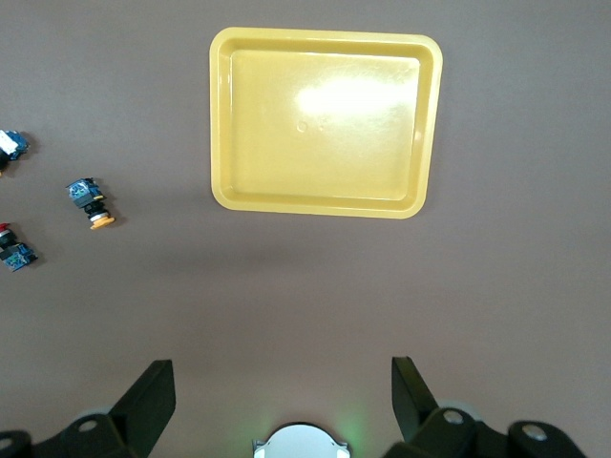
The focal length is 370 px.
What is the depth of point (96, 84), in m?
0.568
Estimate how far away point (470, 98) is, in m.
0.547
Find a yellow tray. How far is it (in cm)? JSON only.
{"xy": [323, 114], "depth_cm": 56.4}
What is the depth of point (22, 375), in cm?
71.2
